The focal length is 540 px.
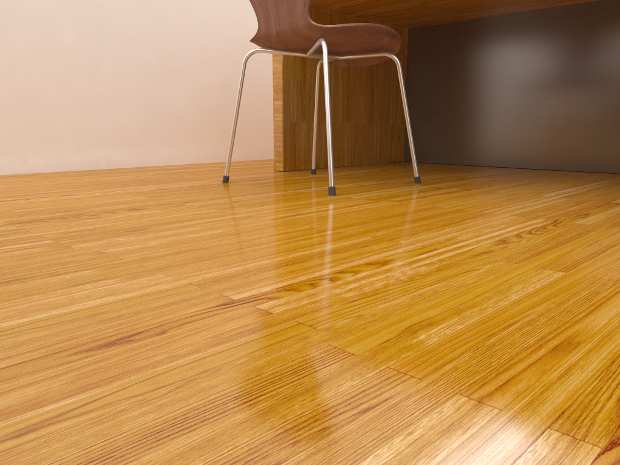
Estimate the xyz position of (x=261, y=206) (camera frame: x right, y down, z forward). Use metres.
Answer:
(-0.10, -0.05, 1.07)

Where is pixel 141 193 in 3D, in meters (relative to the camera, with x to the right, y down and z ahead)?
(-0.40, -0.09, 1.29)

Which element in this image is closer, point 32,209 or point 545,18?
point 32,209

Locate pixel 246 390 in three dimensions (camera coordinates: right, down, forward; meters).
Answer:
(-0.04, 0.10, 0.33)

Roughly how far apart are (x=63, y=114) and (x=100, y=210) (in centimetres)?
103

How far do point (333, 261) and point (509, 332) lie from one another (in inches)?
10.1

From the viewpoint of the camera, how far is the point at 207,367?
0.36 metres

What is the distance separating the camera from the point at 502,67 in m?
2.01

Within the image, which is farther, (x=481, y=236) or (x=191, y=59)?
(x=191, y=59)

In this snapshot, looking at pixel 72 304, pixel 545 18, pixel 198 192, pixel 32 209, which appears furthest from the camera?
pixel 545 18

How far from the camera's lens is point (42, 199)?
46.5 inches

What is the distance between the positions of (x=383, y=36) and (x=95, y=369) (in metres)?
1.20

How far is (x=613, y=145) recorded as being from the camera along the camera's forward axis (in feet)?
5.85

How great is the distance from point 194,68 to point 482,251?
182cm

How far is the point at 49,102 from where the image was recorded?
6.02 ft

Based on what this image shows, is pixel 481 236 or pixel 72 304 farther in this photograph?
pixel 481 236

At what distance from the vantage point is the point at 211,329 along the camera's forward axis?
428 mm

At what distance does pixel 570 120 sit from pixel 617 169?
0.23 meters

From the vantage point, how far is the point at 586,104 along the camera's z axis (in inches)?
71.9

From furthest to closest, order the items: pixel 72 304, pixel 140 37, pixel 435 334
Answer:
pixel 140 37 > pixel 72 304 > pixel 435 334

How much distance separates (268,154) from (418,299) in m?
2.14

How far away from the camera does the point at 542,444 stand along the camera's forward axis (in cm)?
27

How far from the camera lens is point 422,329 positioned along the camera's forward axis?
1.40ft
